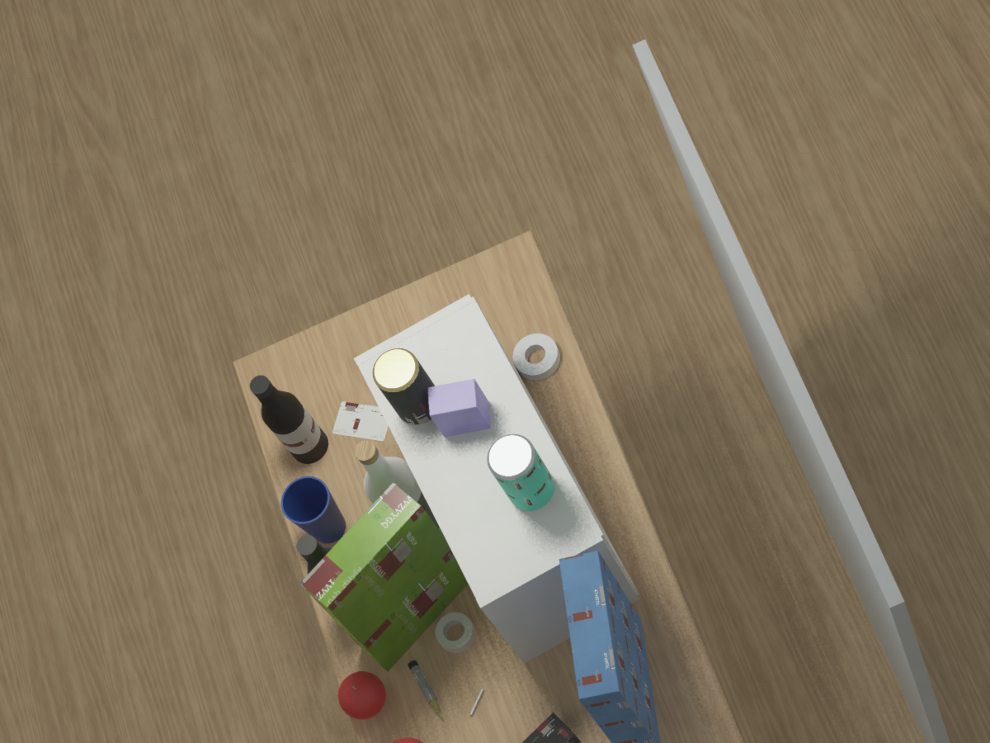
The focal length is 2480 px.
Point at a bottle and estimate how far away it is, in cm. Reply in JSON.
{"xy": [289, 422], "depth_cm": 365.4}
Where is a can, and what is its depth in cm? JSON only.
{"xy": [520, 472], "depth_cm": 327.6}
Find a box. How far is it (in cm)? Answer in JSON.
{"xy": [459, 408], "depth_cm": 339.0}
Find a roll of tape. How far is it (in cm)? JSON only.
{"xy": [544, 364], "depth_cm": 372.6}
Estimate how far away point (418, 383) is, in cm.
339.2
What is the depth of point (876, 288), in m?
4.55
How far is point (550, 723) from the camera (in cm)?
347.1
